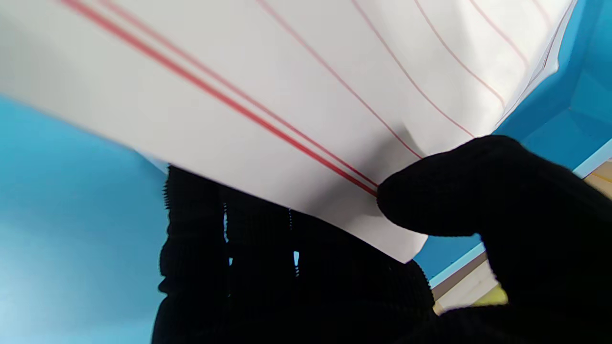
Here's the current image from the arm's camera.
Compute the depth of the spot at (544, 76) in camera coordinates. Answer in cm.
about 19.3 cm
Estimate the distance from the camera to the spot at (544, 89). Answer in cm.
about 20.6 cm
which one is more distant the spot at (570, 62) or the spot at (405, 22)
the spot at (570, 62)
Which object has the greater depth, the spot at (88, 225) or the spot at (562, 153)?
the spot at (562, 153)
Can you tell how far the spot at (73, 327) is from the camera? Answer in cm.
about 15.0 cm
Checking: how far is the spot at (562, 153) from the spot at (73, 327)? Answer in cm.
about 34.5 cm
